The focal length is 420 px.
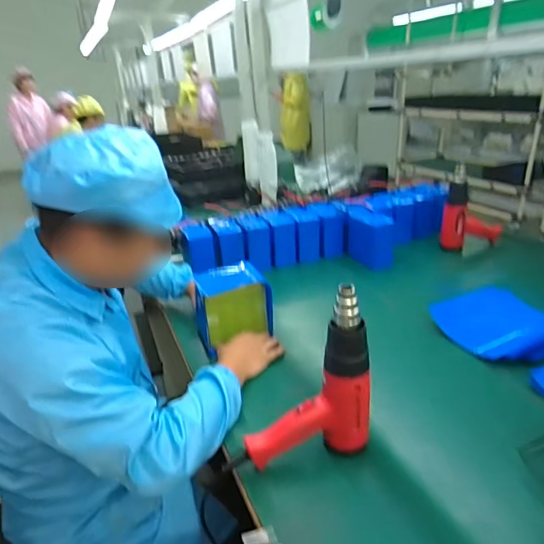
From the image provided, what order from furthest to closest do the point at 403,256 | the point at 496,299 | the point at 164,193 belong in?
the point at 403,256
the point at 496,299
the point at 164,193

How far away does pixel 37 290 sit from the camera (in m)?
0.646

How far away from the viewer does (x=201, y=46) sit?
87.60 inches

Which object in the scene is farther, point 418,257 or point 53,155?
point 418,257

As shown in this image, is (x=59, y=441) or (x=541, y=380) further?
(x=541, y=380)

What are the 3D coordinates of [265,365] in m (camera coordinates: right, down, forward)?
(-0.014, 0.192, 0.860)

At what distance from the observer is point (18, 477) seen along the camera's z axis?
2.320ft

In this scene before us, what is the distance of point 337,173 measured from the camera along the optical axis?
6.527 feet

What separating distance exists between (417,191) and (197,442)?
1.254 metres

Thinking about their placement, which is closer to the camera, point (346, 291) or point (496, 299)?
point (346, 291)

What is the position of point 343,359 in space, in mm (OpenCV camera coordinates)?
(100, 123, 587)

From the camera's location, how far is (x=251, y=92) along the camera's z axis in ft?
5.585

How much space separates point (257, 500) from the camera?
586 millimetres

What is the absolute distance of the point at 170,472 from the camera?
589 millimetres

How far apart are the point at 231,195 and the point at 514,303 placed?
1.339 meters

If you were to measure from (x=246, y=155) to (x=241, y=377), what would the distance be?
1.322 m

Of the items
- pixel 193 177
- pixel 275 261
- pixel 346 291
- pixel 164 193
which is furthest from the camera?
pixel 193 177

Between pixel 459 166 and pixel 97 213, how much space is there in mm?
1083

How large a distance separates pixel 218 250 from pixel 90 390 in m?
0.690

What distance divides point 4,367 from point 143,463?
0.756ft

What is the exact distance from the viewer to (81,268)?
24.84 inches

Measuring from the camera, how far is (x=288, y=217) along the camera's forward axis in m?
1.332

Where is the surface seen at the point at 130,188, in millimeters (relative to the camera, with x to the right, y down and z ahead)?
(-201, -119, 602)
